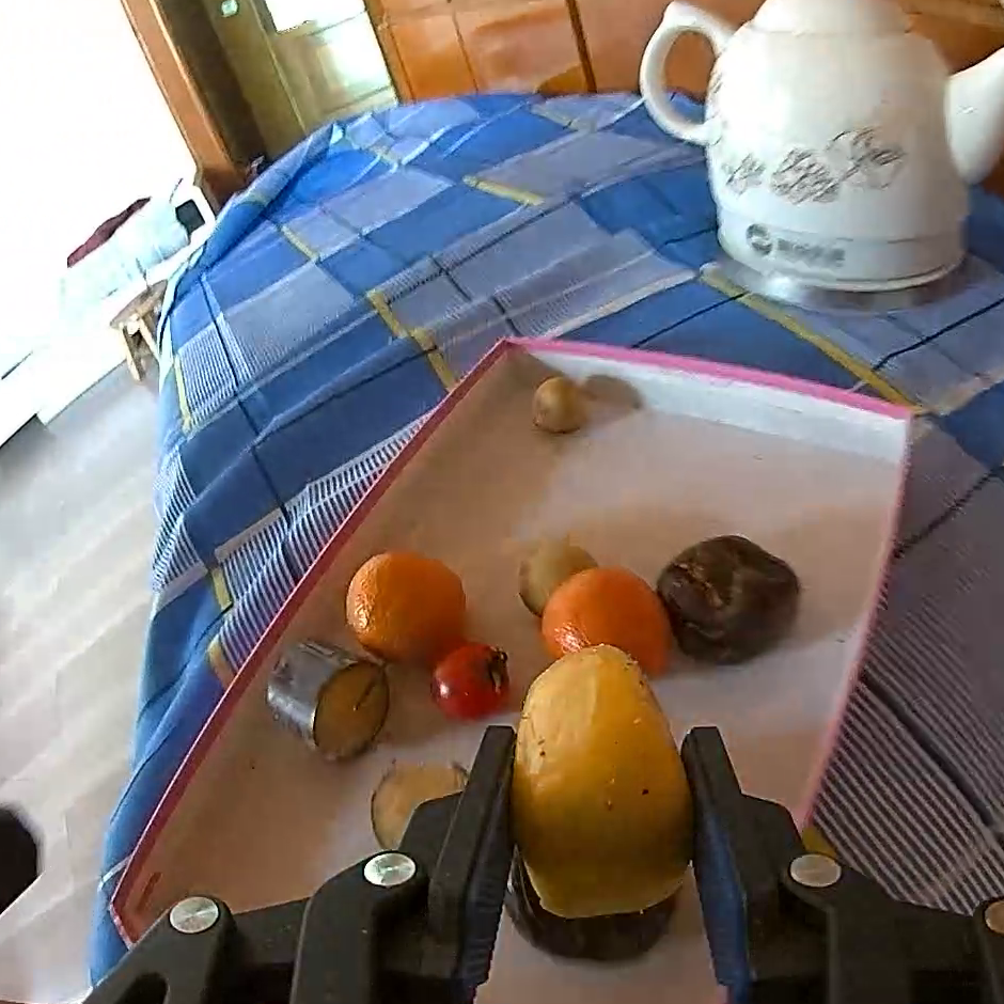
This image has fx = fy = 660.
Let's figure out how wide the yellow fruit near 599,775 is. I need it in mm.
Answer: 28 mm
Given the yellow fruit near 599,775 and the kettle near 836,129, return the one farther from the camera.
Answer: the kettle
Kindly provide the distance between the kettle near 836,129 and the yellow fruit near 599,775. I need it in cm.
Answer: 29.4 cm
